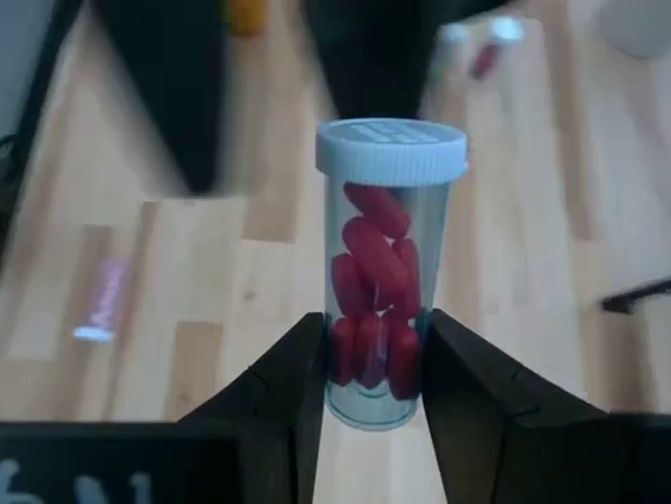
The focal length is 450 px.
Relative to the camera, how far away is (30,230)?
0.36m

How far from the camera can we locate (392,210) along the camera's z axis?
8.5 cm

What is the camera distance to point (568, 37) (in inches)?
20.77

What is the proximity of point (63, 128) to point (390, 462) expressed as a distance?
0.40m

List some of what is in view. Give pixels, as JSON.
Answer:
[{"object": "clear medicine bottle", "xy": [380, 266]}]

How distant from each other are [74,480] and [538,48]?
59.5 centimetres

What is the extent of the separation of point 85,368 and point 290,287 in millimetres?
169

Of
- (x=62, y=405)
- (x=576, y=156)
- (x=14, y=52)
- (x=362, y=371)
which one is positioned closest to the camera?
(x=362, y=371)

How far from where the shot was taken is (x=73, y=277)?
0.36m

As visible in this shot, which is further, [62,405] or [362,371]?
[62,405]

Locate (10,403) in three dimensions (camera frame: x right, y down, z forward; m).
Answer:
(-0.239, 0.111, 0.324)

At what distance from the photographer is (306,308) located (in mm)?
381

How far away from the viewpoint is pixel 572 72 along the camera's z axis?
0.51 metres

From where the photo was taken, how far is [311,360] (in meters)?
0.08

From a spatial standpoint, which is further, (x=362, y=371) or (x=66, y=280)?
(x=66, y=280)

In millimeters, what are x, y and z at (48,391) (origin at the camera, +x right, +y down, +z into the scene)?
(-215, 104, 330)

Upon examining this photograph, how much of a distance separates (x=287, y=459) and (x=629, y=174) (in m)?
0.53

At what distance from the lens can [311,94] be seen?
1.467ft
